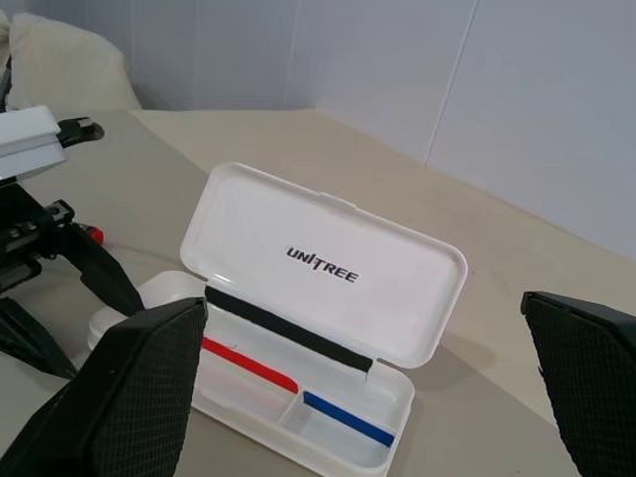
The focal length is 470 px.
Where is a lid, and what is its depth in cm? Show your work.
Position in the image: (364, 282)
Opposite edges: (196, 211), (447, 317)
Apparent size = √((447 - 196)² + (317 - 211)²) = 272 px
True size ≈ 18.0 cm
Distance = focal length × true size / apparent size = 470 × 18.0 / 272 = 31.1 cm
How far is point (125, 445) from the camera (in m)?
0.063
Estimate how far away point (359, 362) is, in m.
0.290
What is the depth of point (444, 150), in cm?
76.7
